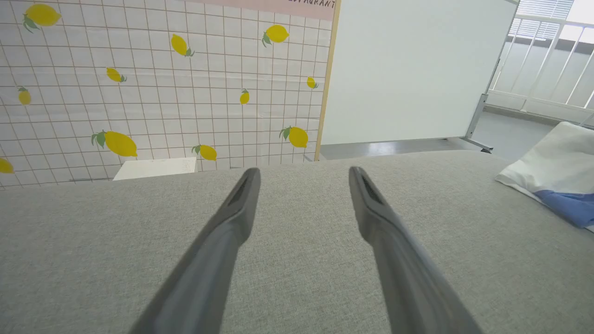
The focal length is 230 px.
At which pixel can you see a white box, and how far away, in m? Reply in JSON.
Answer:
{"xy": [156, 168], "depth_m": 0.725}

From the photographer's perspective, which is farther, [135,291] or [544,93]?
[544,93]

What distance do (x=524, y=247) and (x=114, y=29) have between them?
91.2cm

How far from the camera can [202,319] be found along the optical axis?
0.175ft

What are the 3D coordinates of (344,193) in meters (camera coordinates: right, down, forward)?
(0.062, 0.046, 0.294)

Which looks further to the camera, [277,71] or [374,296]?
[277,71]

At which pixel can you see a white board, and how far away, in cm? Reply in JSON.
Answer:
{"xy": [409, 70], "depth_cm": 111.8}

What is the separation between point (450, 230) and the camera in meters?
0.248

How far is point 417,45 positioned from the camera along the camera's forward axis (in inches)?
41.97

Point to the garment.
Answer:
(556, 176)

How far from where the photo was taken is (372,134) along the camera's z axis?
4.042ft

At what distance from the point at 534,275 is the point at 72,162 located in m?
1.061

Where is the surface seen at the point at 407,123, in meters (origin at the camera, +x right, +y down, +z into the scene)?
(0.629, -0.199, 1.277)

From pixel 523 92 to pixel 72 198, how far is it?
3.884 metres

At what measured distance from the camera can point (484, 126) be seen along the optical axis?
2.106 meters

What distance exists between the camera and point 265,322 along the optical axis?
0.150 m

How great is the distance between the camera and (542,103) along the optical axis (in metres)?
2.481

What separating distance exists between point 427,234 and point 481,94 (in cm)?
158.6

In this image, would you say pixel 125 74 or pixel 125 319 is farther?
pixel 125 74

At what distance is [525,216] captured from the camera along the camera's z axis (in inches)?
11.18

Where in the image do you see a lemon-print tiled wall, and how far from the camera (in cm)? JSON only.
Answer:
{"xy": [163, 84], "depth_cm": 66.9}
